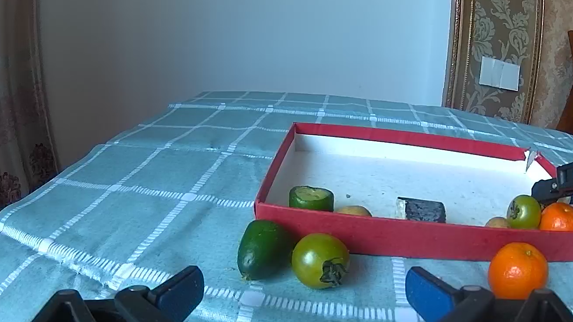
I want to know how far the red box at x=366, y=236 is from the dark green oval fruit at x=265, y=249. Report lengths in inches.
=> 2.6 in
Do you know how wide the green round fruit at x=320, y=257 is? Report lengths in inches.
=> 1.3 in
closest to cam between the red box at x=366, y=236 and the orange at x=516, y=271?
=> the orange
